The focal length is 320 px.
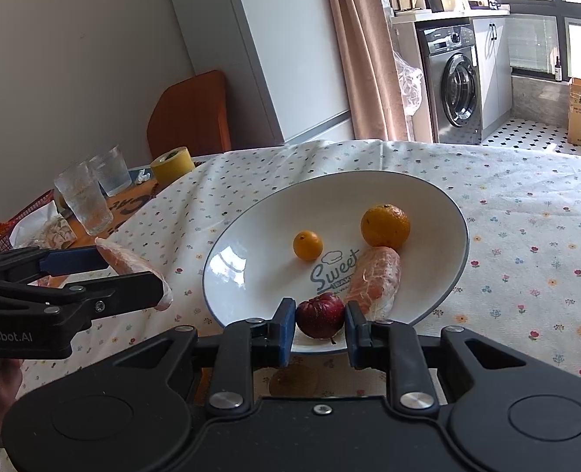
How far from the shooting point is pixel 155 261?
1.218 ft

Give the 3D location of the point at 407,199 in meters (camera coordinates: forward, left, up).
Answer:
(0.273, -0.102, 0.033)

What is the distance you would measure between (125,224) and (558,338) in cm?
54.9

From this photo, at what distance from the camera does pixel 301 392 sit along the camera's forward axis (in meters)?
0.174

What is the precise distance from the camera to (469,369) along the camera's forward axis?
6.2 centimetres

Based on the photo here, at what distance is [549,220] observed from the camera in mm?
228

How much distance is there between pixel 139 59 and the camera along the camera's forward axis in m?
1.122

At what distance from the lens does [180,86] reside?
1.187m

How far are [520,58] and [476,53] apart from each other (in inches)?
32.64

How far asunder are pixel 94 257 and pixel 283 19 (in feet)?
3.253

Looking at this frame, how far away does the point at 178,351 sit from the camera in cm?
7.8

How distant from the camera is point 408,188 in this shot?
27.7cm

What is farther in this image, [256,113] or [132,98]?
[132,98]

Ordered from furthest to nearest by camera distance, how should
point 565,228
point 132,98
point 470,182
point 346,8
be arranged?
1. point 132,98
2. point 346,8
3. point 470,182
4. point 565,228

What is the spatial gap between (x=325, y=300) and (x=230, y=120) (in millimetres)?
1202

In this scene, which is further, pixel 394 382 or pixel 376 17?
pixel 376 17

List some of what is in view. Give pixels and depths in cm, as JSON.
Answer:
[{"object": "wrapped segment", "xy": [376, 278], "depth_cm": 21.0}, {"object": "dark red fruit", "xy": [319, 316], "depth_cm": 13.2}]

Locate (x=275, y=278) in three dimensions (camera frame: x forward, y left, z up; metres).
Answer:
(0.277, 0.013, -0.036)
